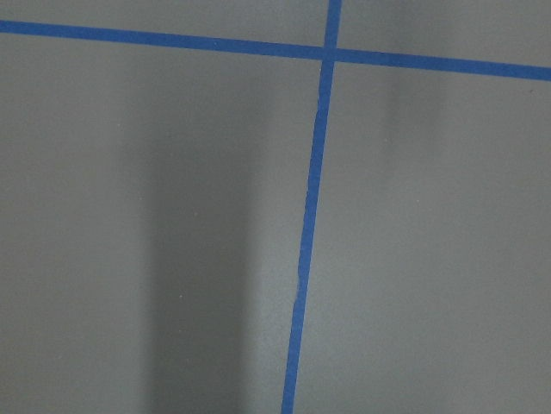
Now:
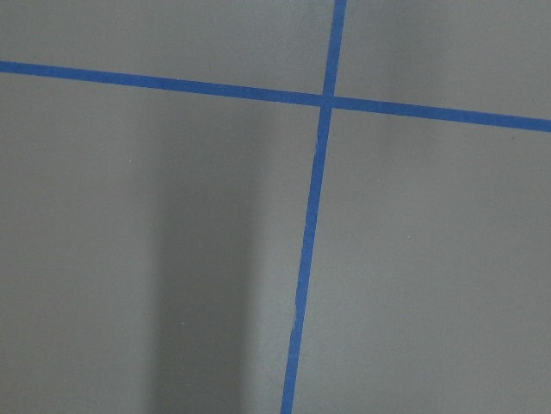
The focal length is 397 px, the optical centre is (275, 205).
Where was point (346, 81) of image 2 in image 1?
[350, 31]
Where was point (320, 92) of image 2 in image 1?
[321, 44]
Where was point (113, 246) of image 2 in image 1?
[103, 216]
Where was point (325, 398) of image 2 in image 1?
[331, 371]
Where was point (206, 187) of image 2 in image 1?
[200, 151]
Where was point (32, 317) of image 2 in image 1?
[22, 292]
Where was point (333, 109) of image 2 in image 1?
[336, 63]
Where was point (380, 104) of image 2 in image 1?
[387, 56]
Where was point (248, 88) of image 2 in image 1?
[243, 41]
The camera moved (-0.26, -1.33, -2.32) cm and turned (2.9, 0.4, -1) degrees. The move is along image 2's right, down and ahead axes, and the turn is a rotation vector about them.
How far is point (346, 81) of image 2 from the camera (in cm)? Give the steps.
Match in image 1: (350, 31)
Lens distortion: small
Corrected for the turn = (350, 31) rotated by (-2.9, -0.4, 1) degrees = (348, 56)
Shift in y = 56 - 81 = -25 px
Pixels from centre = 56 - 205 = -149 px
Depth = (focal length · move down - pixels from centre · move ahead) / shift = (397 · (-1.33) - (-149) · (-2.32)) / (-25) = (-528.01 - 345.68) / (-25) = -873.69 / (-25) = 34.9 cm
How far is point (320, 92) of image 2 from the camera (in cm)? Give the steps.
Match in image 1: (321, 44)
Lens distortion: small
Corrected for the turn = (321, 44) rotated by (-2.9, -0.4, 1) degrees = (320, 68)
Shift in y = 68 - 92 = -24 px
Pixels from centre = 68 - 205 = -137 px
Depth = (focal length · move down - pixels from centre · move ahead) / shift = (397 · (-1.33) - (-137) · (-2.32)) / (-24) = (-528.01 - 317.84) / (-24) = -845.85 / (-24) = 35.2 cm
